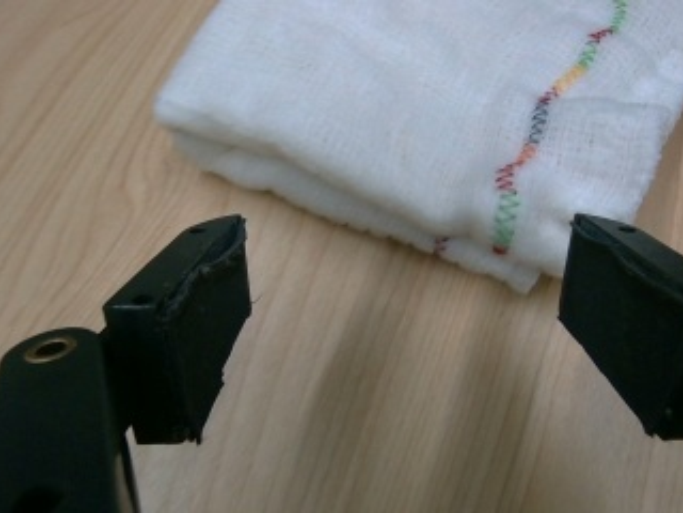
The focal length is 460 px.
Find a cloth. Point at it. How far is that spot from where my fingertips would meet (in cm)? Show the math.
Where the fingertips would meet: pixel (417, 283), depth ≈ 11.2 cm
Cloth: pixel (449, 122), depth ≈ 12.2 cm
Forward = object depth − fingertip depth = 12.2 − 11.2 = 1.0 cm
Right of the fingertips ≈ 0.9 cm
Down from the fingertips ≈ -4.2 cm
Distance = √(forward² + right² + down²) = √(1.0² + 0.9² + (-4.2)²) = 4.4 cm
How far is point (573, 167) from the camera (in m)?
0.115
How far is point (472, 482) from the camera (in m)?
0.113
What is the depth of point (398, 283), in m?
0.134
